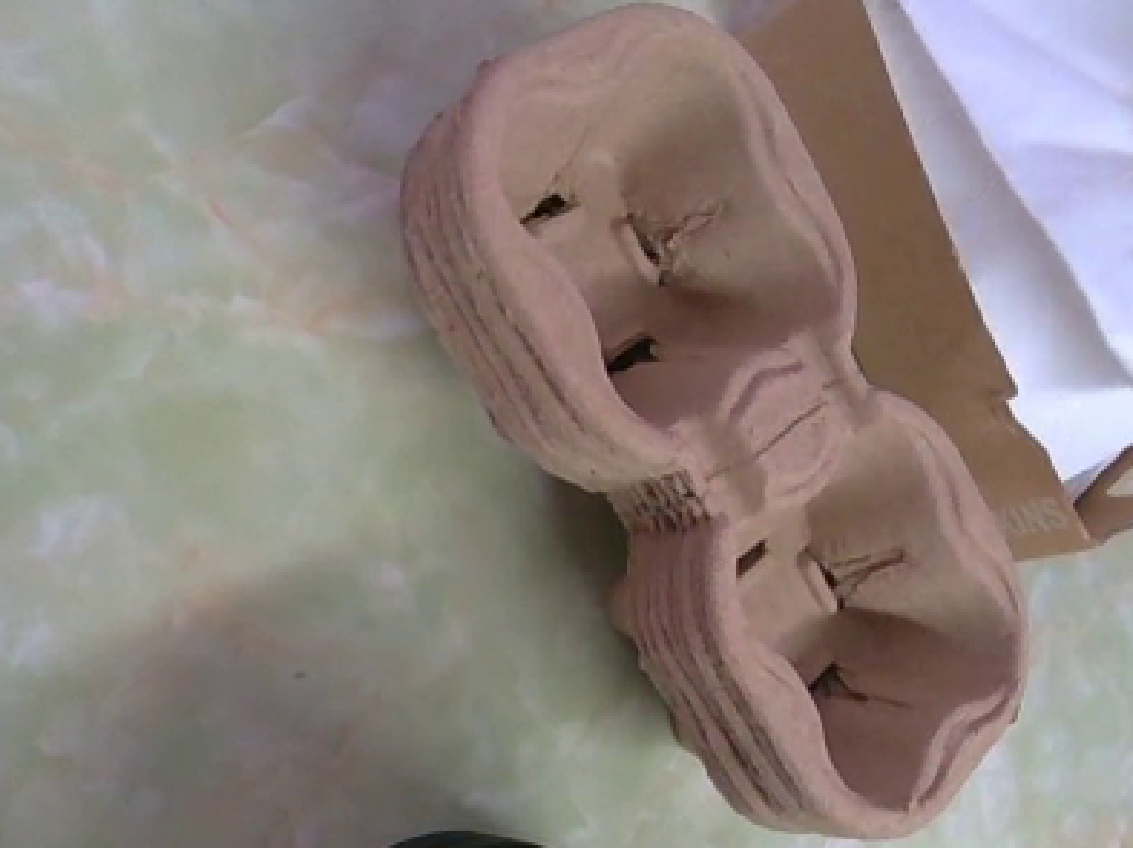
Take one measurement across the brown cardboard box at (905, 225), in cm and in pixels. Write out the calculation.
Actual size ≈ 20.1 cm
Opposite edges: (782, 13), (1092, 548)
Size in the image = sqrt((1092 - 782)^2 + (548 - 13)^2) = 618 px
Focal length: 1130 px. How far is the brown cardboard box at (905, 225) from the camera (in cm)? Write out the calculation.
Distance = focal length * actual size / size in the image = 1130 * 20.1 / 618 = 36.8 cm
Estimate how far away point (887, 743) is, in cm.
30.2
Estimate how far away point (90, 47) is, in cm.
27.2
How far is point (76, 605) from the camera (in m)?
0.256
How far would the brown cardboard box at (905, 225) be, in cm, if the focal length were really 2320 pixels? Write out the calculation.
Distance = focal length * actual size / size in the image = 2320 * 20.1 / 618 = 75.5 cm
